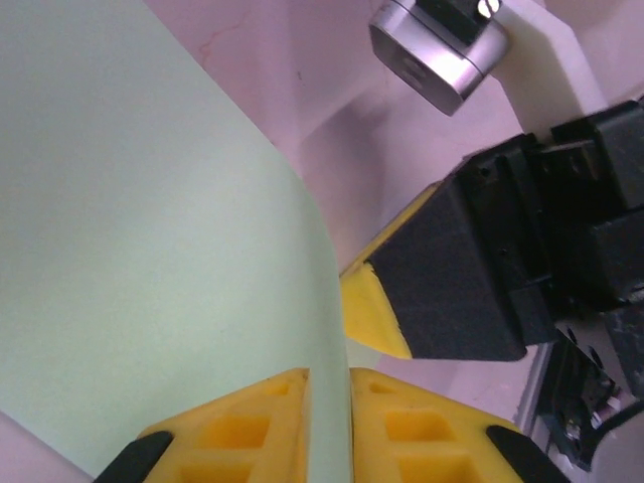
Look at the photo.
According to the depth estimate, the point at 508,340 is 119 millimetres from the camera.
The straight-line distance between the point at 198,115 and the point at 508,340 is 123 millimetres.
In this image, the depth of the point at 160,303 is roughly 117 millimetres.
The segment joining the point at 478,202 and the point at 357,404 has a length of 75 millimetres.
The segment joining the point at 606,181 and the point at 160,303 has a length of 121 millimetres.
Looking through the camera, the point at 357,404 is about 72 millimetres away.
